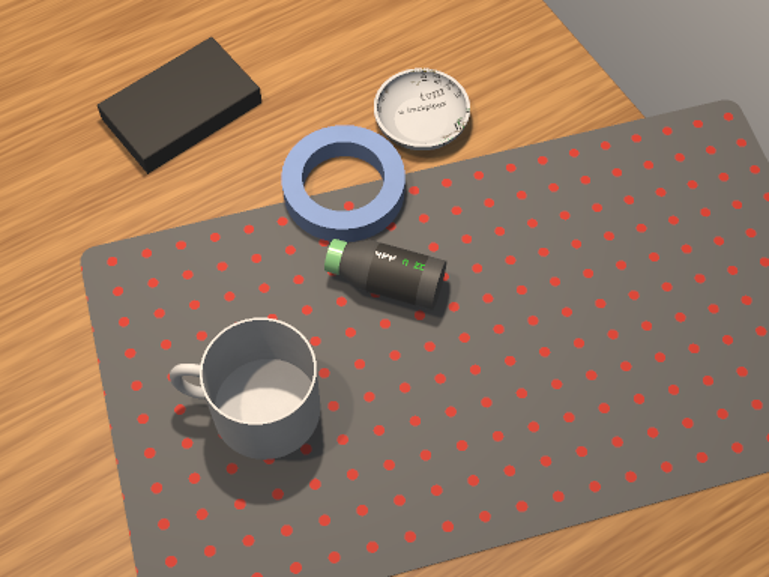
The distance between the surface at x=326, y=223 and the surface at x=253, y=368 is 14.9 cm.
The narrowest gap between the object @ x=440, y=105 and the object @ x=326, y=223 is 0.6 cm.
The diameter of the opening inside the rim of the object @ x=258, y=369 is 8.9 cm.
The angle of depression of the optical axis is 62 degrees.
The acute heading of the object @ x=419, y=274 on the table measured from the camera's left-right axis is 18 degrees.
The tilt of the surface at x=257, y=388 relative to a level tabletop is 0 degrees.
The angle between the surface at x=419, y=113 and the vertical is 90 degrees.
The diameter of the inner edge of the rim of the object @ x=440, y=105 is 8.5 cm.
